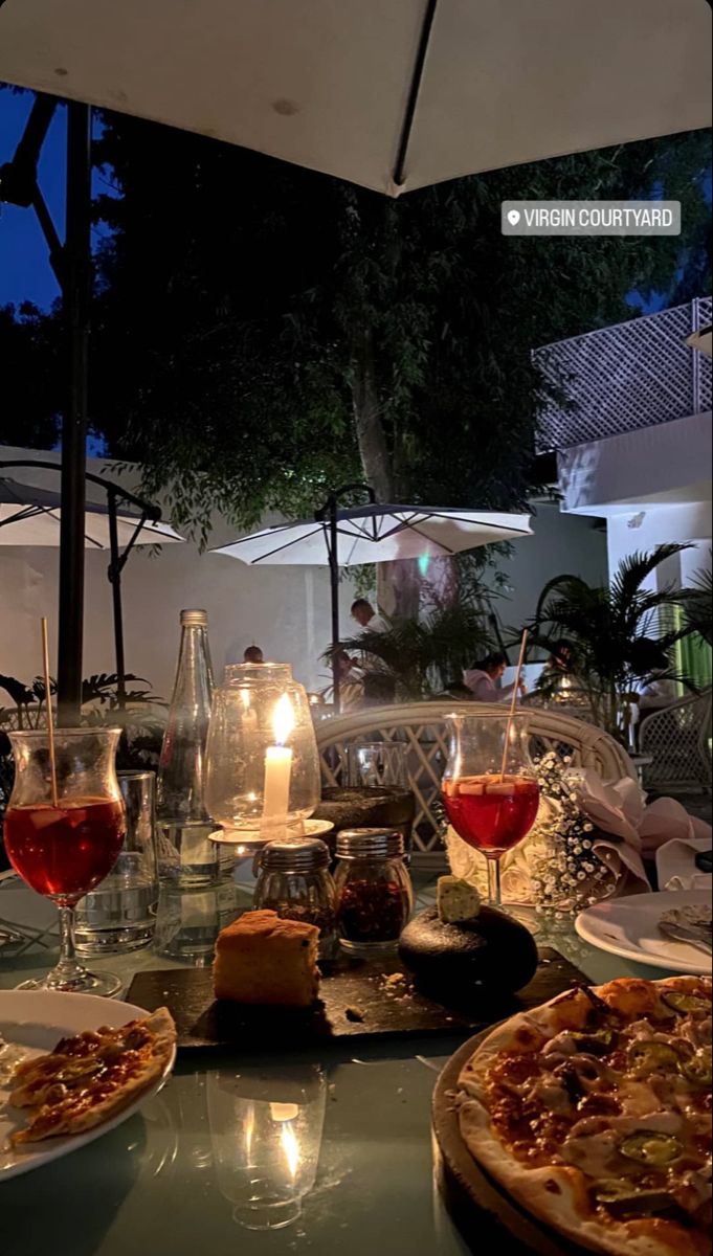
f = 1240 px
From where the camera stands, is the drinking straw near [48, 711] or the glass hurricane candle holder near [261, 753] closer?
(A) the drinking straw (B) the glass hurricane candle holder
A
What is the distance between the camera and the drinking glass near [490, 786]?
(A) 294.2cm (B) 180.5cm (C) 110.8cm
C
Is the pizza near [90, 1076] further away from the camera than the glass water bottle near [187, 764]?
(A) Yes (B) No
B
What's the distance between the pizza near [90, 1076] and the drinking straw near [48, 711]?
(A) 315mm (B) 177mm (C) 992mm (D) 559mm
A
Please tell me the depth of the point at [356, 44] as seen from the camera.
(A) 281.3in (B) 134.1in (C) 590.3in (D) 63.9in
D
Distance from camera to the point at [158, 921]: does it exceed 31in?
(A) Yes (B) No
A
